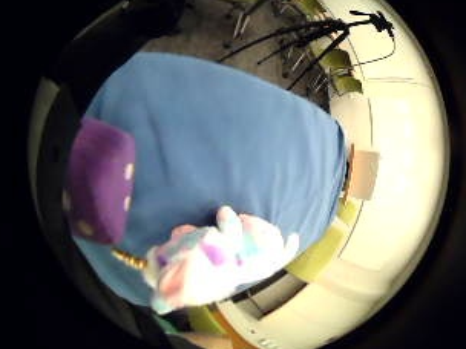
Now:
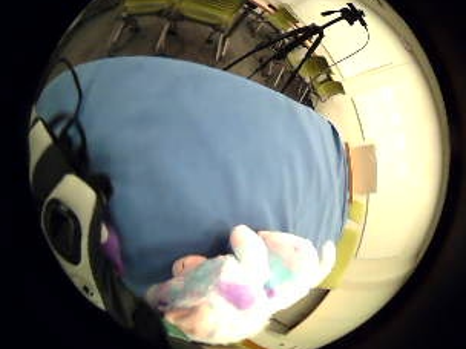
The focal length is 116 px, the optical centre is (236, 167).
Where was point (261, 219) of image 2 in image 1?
[248, 205]
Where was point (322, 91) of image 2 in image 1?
[340, 85]
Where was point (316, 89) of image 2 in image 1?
[334, 82]
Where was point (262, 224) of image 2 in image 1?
[249, 210]
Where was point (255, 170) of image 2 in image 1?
[249, 164]
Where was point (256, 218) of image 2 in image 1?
[244, 203]
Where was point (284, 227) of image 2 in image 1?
[266, 215]
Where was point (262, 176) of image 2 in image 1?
[255, 170]
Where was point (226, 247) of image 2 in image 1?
[216, 222]
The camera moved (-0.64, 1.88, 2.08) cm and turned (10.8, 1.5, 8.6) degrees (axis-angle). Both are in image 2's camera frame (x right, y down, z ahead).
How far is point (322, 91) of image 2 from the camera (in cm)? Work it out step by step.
Same point in image 1: (340, 85)
Lens distortion: too large to triangulate
Depth by eye ≈ 141.4 cm
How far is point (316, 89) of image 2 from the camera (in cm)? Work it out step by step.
Same point in image 1: (334, 82)
Lens distortion: too large to triangulate
Depth by eye ≈ 138.6 cm
